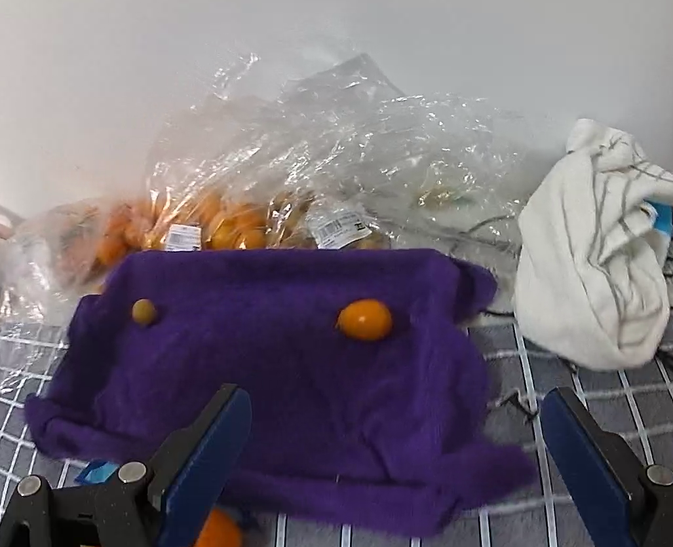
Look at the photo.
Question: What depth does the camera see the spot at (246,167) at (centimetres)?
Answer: 43.4

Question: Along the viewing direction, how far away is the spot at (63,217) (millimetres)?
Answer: 431

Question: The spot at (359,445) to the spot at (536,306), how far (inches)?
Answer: 6.4

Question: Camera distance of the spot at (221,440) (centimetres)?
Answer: 9.0

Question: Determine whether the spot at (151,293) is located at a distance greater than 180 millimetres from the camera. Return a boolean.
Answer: true

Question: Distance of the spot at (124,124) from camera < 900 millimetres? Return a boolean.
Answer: true

